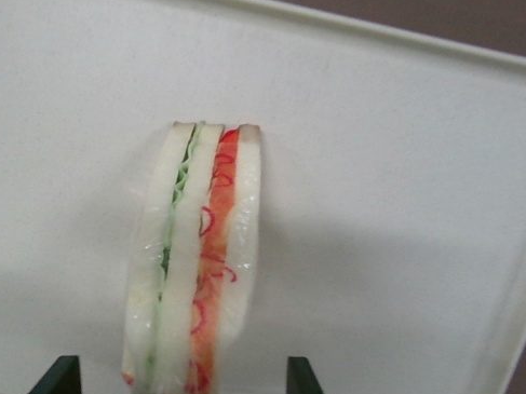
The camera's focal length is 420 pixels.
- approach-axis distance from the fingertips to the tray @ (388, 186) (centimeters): 6.9
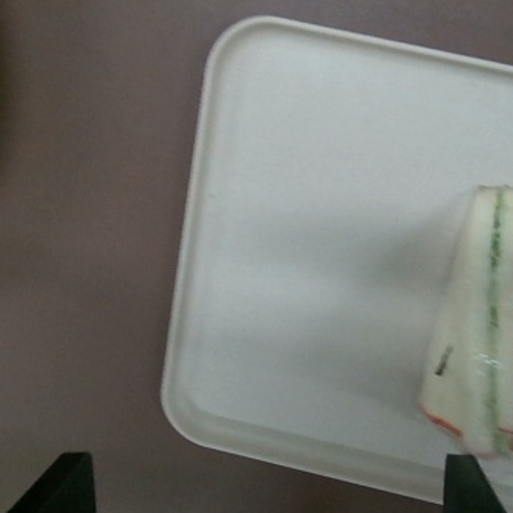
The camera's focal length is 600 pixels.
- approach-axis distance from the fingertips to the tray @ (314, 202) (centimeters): 19.2
